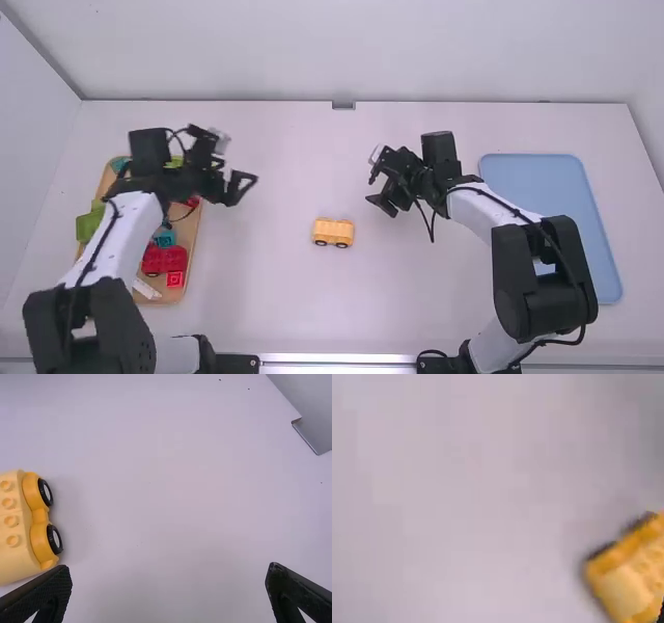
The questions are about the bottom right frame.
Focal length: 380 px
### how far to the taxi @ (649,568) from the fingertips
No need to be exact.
22 cm.

